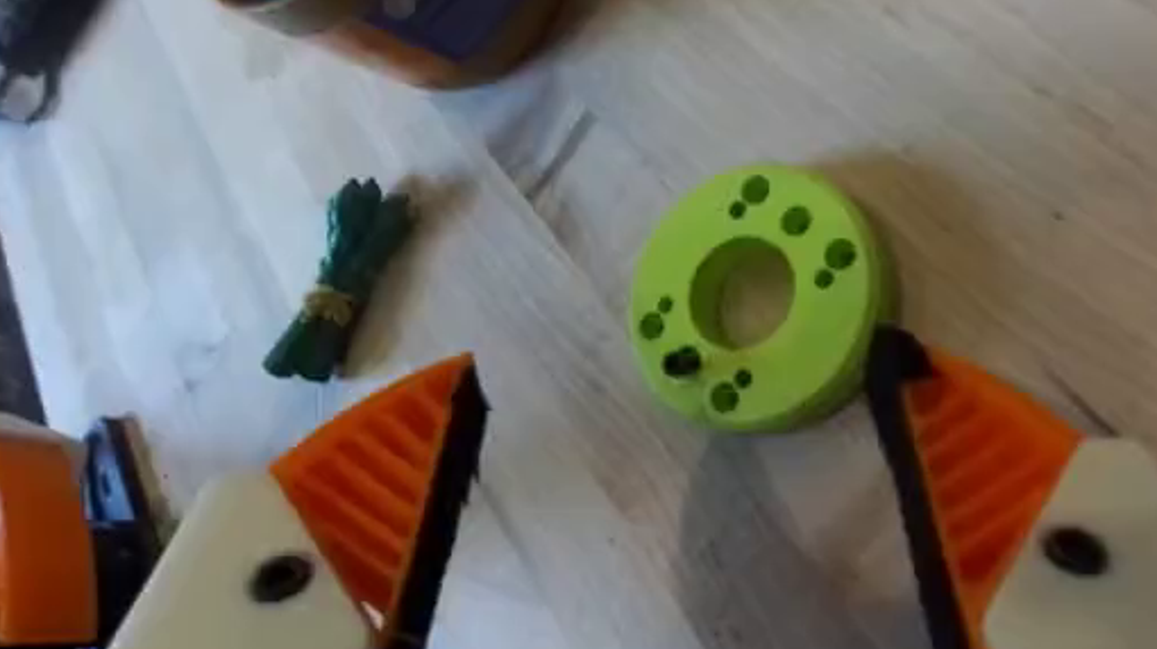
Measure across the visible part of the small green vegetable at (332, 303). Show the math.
Physical size ≈ 9.6 cm
Edges: (300, 377), (381, 192)
Size in the image = √((381 − 300)² + (377 − 192)²) = 202 px
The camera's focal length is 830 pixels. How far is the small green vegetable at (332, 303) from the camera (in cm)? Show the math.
Distance = focal length × physical size / size in the image = 830 × 9.6 / 202 = 39.4 cm
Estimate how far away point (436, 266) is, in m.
0.390
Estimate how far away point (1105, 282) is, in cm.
24.2
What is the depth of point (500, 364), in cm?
35.5
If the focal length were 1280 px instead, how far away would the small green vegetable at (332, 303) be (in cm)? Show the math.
Distance = focal length × physical size / size in the image = 1280 × 9.6 / 202 = 60.8 cm
